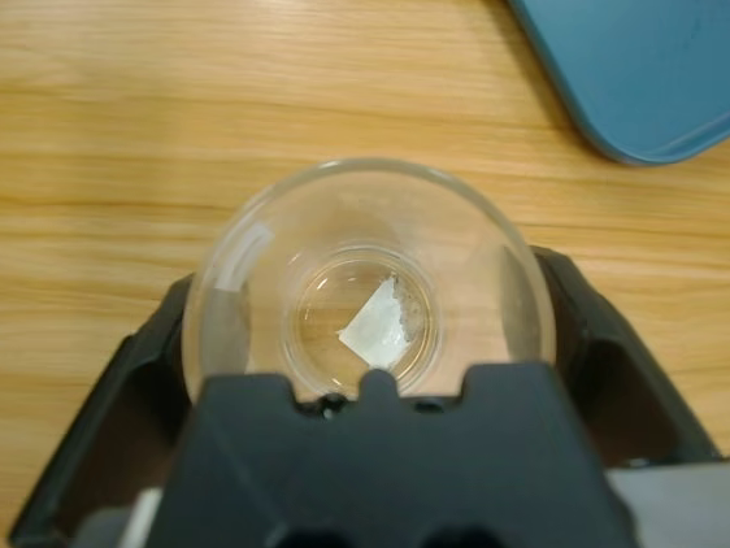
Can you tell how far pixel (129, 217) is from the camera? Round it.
6in or so.
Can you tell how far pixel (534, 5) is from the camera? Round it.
7in or so.
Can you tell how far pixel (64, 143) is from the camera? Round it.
6in or so.
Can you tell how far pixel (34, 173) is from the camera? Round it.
6in or so.
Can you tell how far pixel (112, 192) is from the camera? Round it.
6in or so.
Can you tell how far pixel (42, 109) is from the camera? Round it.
6in or so.
